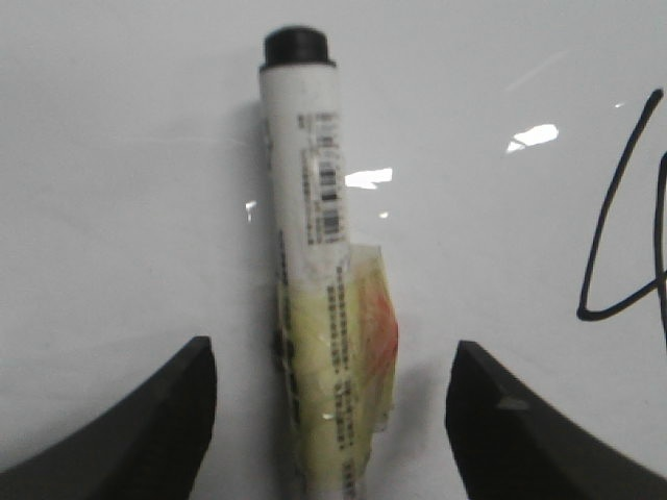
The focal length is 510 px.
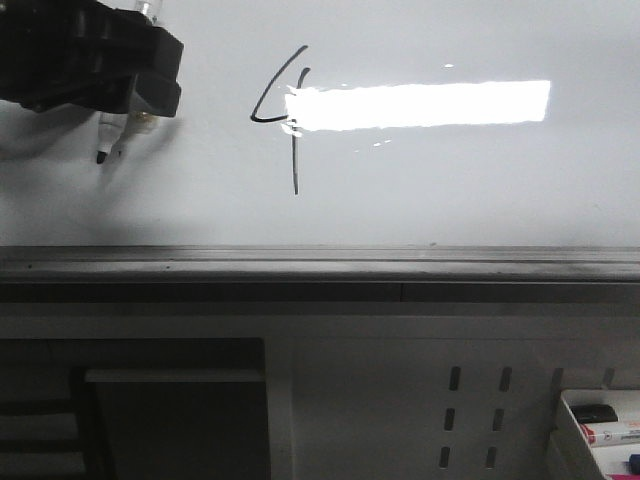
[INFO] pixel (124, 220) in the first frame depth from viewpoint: 11.7 cm.
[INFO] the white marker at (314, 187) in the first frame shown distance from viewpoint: 10.1 cm.
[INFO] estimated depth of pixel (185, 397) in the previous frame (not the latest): 9.1 cm.
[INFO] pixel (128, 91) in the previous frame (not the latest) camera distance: 11.3 cm.
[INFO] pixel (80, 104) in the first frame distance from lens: 11.1 cm.
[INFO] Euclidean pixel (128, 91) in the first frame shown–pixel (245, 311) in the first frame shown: 5.6 cm.
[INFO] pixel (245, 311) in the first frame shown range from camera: 12.4 cm.
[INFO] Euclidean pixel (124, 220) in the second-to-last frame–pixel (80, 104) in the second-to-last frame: 2.6 cm.
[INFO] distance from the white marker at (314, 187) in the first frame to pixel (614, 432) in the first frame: 11.9 cm.
